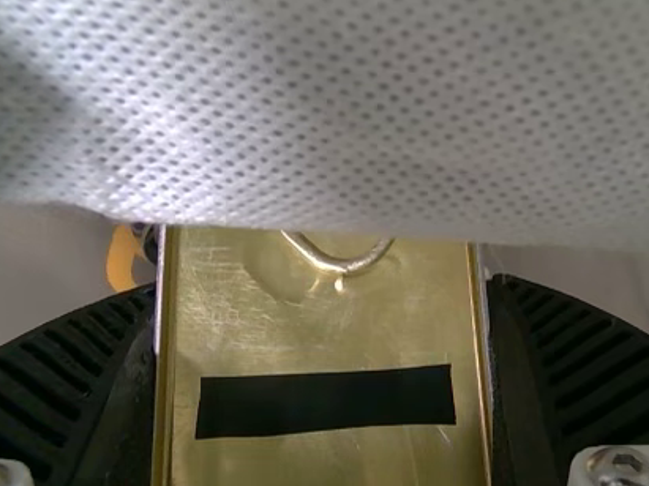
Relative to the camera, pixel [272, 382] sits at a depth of 9.9 centimetres.
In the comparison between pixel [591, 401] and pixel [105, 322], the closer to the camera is pixel [591, 401].
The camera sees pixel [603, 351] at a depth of 8.8 centimetres.
